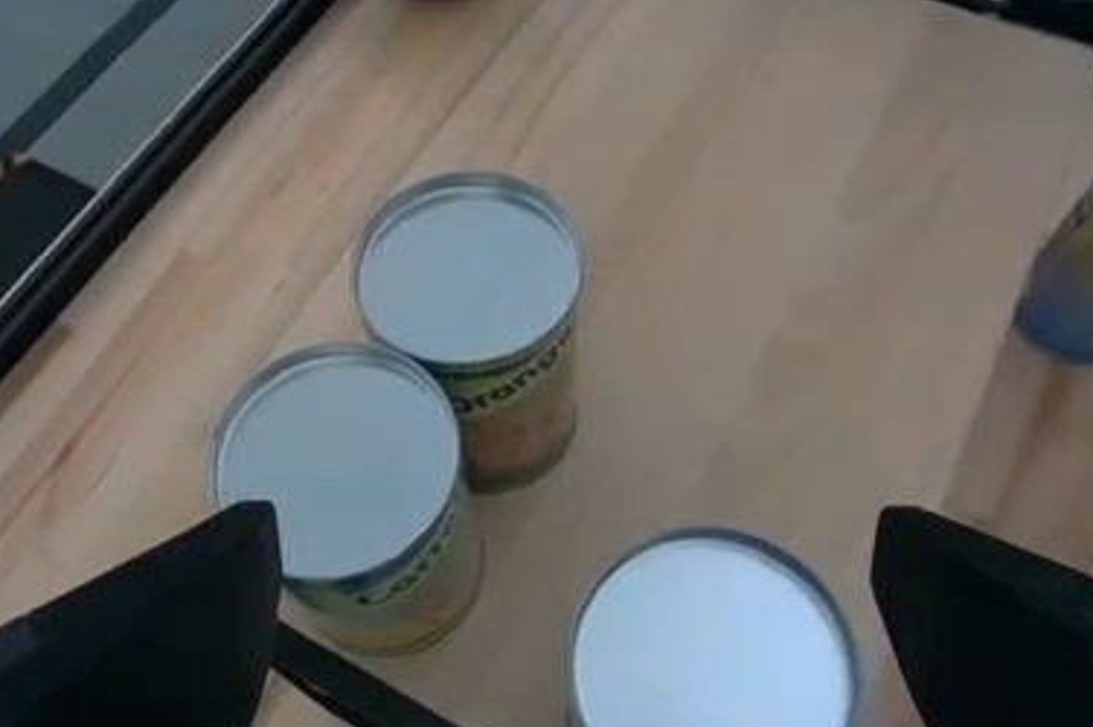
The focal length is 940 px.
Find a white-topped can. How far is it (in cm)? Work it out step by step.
Position in the image: (713, 670)
Edge pixels: (571, 683), (856, 683)
Apparent span = 856 - 571 = 285 px
Real span ~ 6.6 cm
Depth = focal length * real span / apparent span = 940 * 6.6 / 285 = 21.8 cm
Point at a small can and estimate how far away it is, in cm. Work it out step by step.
Position in the image: (466, 257)
Edge pixels: (370, 331), (574, 331)
Apparent span = 574 - 370 = 204 px
Real span ~ 5.8 cm
Depth = focal length * real span / apparent span = 940 * 5.8 / 204 = 26.7 cm
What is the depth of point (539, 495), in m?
0.341
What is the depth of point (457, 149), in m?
0.606
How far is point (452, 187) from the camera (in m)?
0.287
